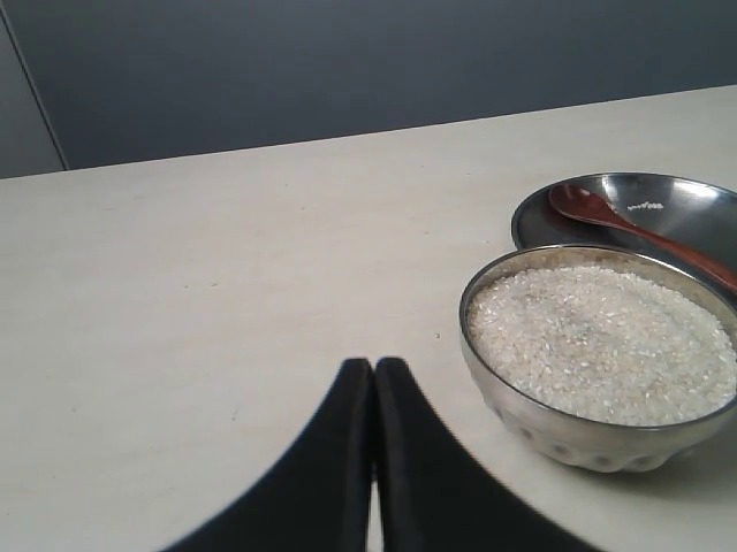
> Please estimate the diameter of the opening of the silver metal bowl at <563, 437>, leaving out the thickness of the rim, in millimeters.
Roughly 136 mm.
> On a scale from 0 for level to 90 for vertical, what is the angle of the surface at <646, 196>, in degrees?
Roughly 22°.
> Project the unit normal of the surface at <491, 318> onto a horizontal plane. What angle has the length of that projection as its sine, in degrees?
Roughly 12°.
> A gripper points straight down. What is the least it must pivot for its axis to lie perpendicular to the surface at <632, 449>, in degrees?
Roughly 78°.
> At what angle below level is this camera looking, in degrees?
Roughly 36°.
